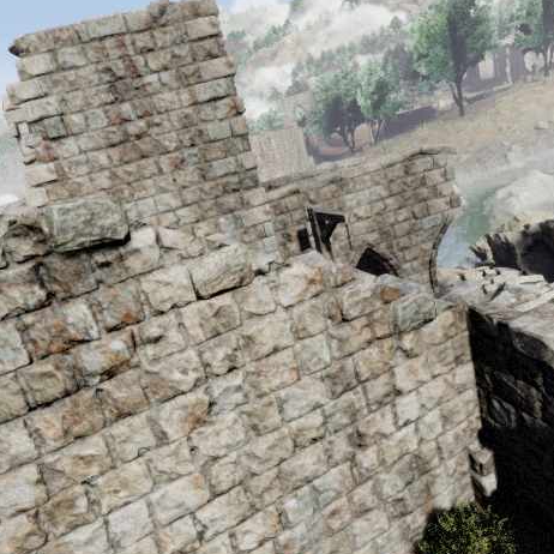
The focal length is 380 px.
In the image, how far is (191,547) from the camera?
15.5 feet

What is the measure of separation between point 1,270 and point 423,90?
8229 cm

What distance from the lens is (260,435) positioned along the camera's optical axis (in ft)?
15.9

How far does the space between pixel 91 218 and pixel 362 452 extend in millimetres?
4656

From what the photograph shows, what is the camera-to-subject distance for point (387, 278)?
6.02 metres

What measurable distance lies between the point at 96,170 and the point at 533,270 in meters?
13.2

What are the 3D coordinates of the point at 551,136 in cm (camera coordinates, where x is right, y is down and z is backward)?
(2512, -1316, -3664)

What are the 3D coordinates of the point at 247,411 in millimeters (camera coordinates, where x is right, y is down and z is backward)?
(-370, 1586, -4708)

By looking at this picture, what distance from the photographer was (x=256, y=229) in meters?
9.17

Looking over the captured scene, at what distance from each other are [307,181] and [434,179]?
3833 mm

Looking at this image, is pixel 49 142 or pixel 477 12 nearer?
pixel 49 142

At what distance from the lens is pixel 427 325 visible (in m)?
5.69

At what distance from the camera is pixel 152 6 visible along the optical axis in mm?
7257

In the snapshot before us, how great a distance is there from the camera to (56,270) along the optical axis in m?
3.54

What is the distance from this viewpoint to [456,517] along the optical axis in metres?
6.28

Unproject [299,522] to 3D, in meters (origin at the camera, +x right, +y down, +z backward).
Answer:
(0.26, 3.18, -5.35)

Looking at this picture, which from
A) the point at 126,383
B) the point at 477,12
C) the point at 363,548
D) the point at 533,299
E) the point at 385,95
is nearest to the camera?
the point at 126,383

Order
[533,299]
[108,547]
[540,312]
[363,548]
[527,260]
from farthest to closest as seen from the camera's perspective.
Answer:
[527,260], [533,299], [363,548], [540,312], [108,547]

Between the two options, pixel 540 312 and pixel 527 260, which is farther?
pixel 527 260

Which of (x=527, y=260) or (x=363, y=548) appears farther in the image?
(x=527, y=260)

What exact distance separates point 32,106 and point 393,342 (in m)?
8.01

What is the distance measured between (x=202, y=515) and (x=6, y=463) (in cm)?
223

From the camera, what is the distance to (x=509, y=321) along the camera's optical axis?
5.47 meters
